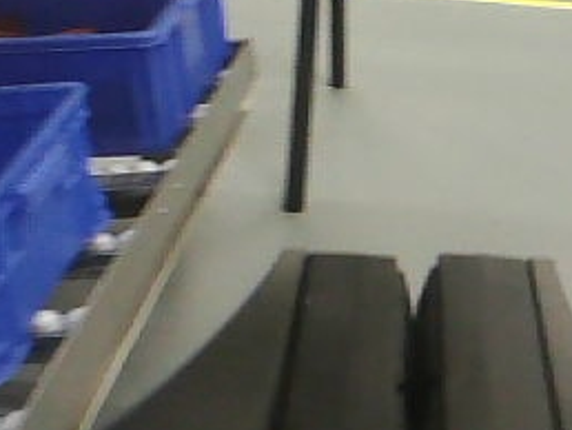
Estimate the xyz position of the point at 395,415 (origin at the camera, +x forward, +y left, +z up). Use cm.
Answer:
(9.8, -1.0, -1.7)

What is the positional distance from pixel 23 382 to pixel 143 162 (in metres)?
0.409

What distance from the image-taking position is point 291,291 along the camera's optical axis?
0.381 ft

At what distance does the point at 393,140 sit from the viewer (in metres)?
2.192

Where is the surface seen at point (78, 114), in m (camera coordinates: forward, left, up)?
(1.210, 0.223, 0.110)

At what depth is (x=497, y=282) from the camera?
4.53 inches

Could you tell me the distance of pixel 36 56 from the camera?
1378 millimetres

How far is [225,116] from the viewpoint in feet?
5.228

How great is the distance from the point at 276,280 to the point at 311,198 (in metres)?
1.882

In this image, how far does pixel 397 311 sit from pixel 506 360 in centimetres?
1.5

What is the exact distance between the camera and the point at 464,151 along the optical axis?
2.155 metres

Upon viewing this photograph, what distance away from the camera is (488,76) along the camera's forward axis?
8.110ft

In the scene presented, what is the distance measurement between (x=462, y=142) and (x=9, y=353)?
129.3cm

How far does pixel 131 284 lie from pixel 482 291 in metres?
1.157

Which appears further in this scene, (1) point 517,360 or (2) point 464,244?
(2) point 464,244

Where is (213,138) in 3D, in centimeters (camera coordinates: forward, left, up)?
(153.6, 10.0, 10.7)

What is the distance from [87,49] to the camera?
53.92 inches

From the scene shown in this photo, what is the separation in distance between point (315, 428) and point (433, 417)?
0.40 inches

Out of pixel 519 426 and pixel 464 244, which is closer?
pixel 519 426

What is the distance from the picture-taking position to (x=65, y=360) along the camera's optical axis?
109.0 cm
